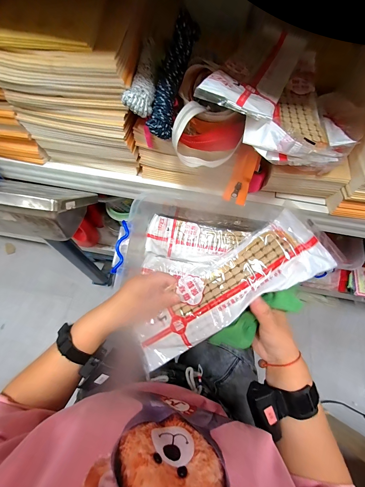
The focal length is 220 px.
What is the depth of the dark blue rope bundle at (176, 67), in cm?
32.3
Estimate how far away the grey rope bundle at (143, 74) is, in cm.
33.5
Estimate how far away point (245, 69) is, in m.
0.33
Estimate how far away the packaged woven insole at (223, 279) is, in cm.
31.8
